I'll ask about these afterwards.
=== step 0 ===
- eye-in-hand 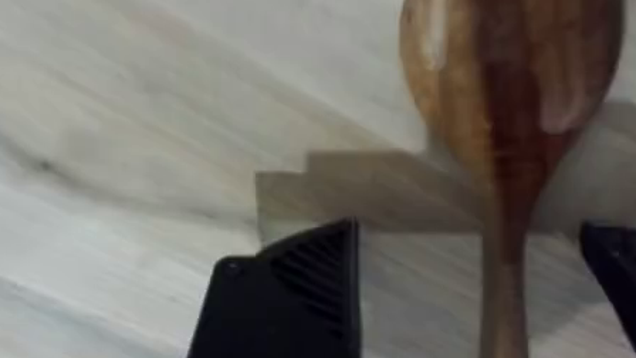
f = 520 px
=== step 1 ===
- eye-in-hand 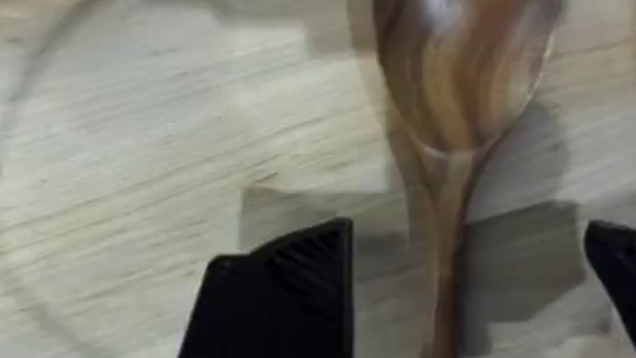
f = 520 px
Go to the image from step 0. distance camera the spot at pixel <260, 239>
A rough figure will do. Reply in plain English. Somewhere near 215mm.
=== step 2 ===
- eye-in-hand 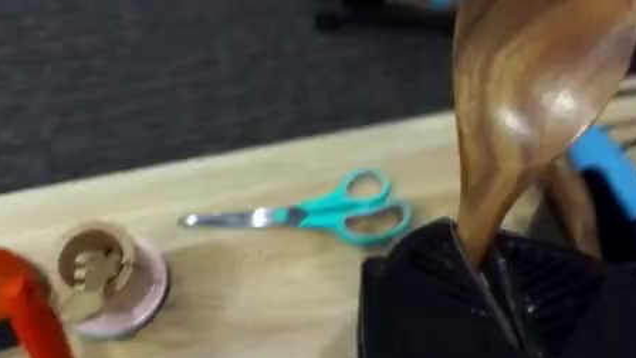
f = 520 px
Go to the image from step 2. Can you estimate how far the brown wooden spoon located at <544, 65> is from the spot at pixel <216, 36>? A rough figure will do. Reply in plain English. I get 1754mm.
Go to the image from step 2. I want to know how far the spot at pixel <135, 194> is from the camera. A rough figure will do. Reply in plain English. It's roughly 487mm from the lens.
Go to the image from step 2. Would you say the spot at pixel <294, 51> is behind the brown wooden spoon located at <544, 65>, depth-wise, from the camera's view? Yes
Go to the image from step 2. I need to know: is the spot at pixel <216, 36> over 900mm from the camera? Yes
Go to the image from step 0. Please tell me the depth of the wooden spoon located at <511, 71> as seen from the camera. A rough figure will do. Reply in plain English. I'd say 164mm.
